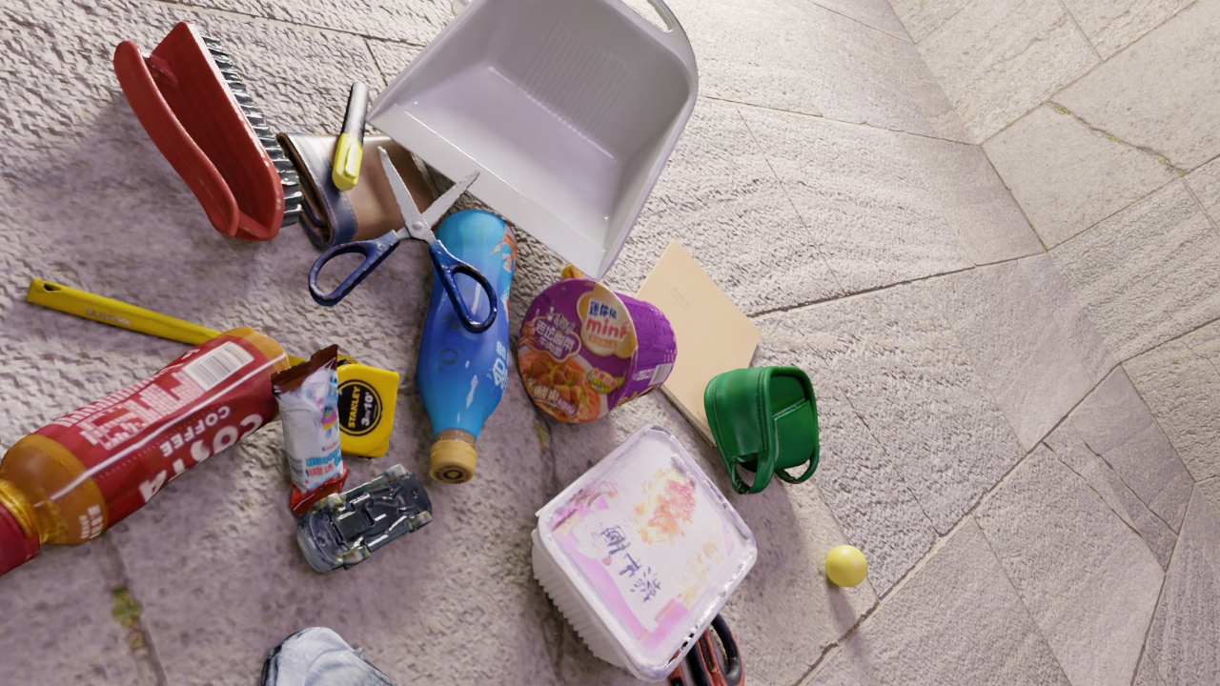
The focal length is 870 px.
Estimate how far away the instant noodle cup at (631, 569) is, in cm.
63.8
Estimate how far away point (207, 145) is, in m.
0.531
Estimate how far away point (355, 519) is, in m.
0.507
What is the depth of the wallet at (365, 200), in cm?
66.0
